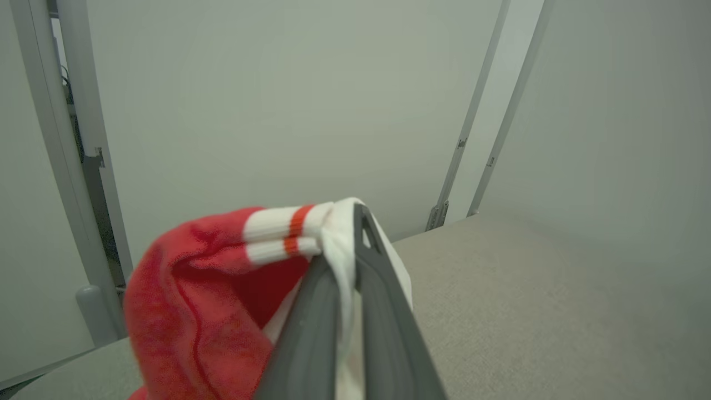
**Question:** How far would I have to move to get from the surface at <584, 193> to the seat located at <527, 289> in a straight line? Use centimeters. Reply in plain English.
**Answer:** The straight-line distance between the surface at <584, 193> and the seat located at <527, 289> is 49.4 cm.

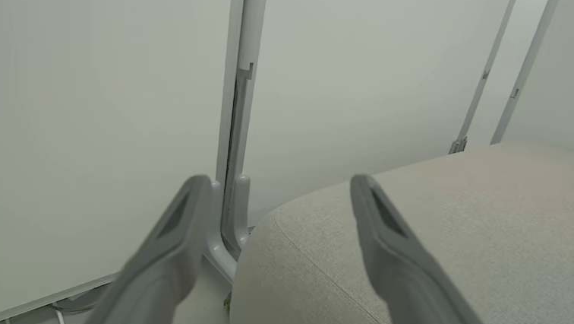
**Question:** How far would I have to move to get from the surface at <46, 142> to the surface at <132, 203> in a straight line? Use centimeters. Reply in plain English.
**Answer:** The straight-line distance between the surface at <46, 142> and the surface at <132, 203> is 19.3 cm.

